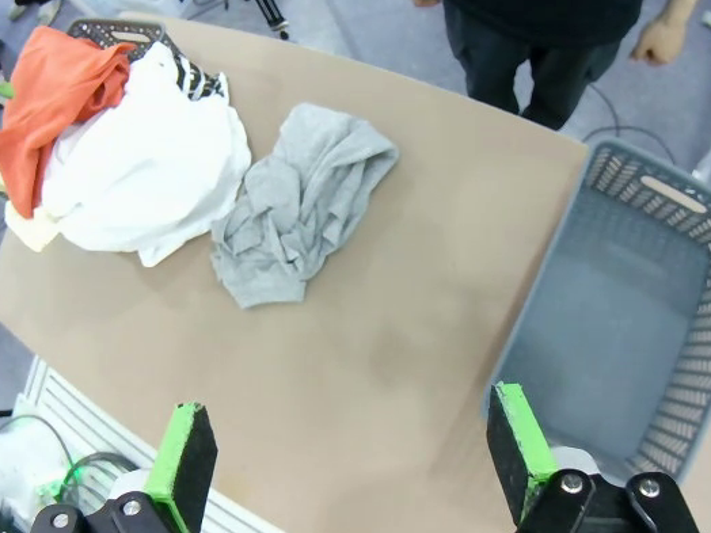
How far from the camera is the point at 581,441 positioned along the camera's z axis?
503 millimetres

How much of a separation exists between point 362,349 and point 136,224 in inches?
12.05

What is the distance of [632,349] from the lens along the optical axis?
50.7cm

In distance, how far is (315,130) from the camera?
58.3 centimetres

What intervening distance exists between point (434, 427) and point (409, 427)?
1.18 inches

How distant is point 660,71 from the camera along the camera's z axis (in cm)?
139.9

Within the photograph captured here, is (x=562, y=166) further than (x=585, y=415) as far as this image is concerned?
Yes

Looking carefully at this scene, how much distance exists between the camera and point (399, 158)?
1.971 feet

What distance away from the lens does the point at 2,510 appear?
77.4cm

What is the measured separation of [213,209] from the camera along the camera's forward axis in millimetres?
601

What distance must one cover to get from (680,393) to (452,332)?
0.906ft

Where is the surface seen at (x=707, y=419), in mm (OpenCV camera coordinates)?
(333, 144, 368)

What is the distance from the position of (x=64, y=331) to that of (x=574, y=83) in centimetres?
98.2

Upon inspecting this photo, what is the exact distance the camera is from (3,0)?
7.312 feet

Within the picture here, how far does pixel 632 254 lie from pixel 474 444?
0.29 meters

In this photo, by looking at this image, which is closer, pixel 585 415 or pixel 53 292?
pixel 585 415

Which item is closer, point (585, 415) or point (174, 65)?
point (585, 415)

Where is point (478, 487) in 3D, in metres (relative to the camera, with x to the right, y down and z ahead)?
(0.141, 0.256, 0.521)

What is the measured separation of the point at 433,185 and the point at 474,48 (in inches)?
15.47

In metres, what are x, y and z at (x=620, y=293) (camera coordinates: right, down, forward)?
(0.309, 0.030, 0.520)

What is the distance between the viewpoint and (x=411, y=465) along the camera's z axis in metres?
0.54
